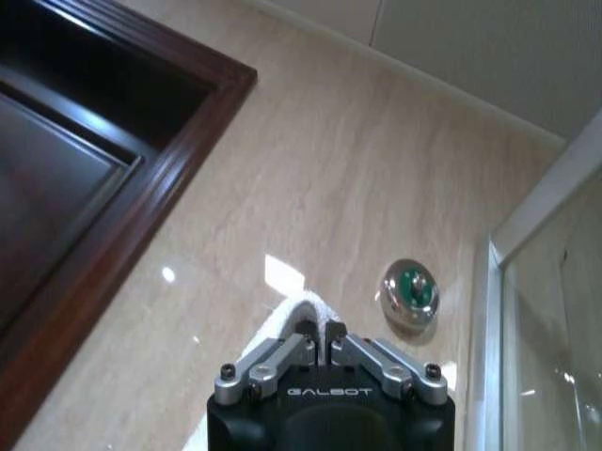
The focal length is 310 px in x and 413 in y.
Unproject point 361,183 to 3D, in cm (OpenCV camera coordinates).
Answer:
(11.2, -6.9, 59.5)

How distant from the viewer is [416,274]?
47.2cm

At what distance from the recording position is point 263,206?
0.540 m

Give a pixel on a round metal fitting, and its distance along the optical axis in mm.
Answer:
(411, 291), 464 mm

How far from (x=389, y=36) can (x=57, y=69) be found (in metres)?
0.822

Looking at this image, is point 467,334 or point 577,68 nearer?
point 467,334

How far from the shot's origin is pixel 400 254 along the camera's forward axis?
0.533m

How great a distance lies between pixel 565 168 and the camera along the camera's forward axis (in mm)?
401

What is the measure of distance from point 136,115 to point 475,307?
775 millimetres

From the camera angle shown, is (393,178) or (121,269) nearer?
(121,269)

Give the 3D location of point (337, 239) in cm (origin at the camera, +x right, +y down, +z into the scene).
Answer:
(5.7, 1.0, 52.8)

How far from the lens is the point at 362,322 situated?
46.3cm

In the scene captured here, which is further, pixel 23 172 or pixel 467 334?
pixel 23 172

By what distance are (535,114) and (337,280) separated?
60.4cm

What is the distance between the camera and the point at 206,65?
672mm

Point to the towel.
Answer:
(293,314)

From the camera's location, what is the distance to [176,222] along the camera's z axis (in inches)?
19.77

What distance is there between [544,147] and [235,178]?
0.713 meters

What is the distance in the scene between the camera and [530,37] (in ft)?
2.134
